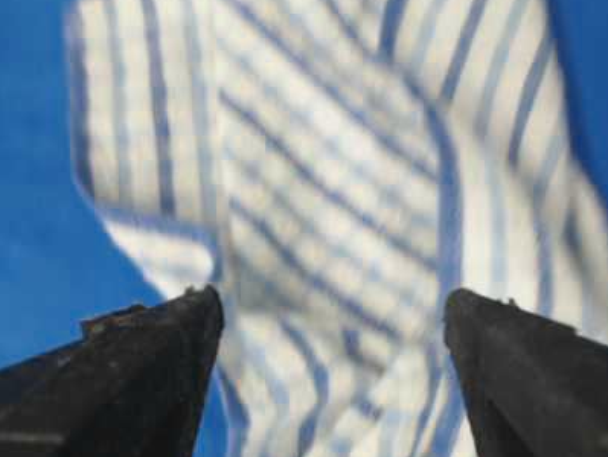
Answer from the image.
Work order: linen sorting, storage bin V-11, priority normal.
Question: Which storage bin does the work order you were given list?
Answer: V-11

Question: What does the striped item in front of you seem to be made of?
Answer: Woven fabric

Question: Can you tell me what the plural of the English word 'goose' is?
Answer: Geese

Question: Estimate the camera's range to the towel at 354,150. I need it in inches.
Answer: ~12.6 inches.

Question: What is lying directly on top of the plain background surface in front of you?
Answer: A striped cloth

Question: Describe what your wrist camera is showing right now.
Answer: I see a crumpled, folded cloth with blue and white stripes lying on a plain blue surface. Two dark gripper fingers reach in from the lower left and lower right corners. The picture is somewhat blurry.

